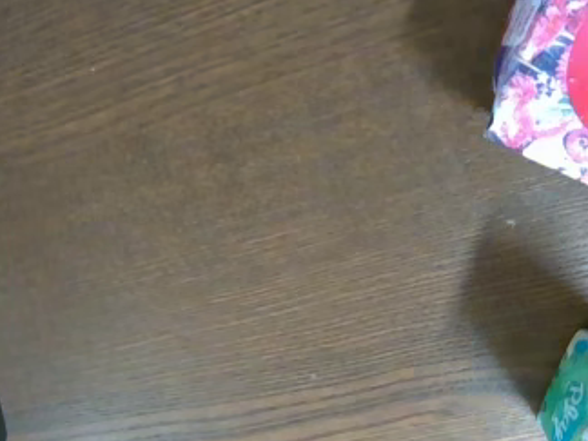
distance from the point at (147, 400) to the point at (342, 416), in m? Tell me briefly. 0.099 meters
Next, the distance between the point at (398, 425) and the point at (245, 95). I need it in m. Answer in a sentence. That's roughly 0.170 meters.
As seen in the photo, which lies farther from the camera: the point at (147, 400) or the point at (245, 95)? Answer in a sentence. It's the point at (147, 400).
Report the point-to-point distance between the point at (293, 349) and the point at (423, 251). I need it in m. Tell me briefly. Around 0.078 meters, point to point.
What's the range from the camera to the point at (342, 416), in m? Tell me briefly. 0.287 meters.
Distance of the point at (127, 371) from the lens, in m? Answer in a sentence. The camera is 0.301 meters from the point at (127, 371).
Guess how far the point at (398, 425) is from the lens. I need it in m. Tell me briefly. 0.283 meters or so.
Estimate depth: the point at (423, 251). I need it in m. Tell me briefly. Looks like 0.262 meters.
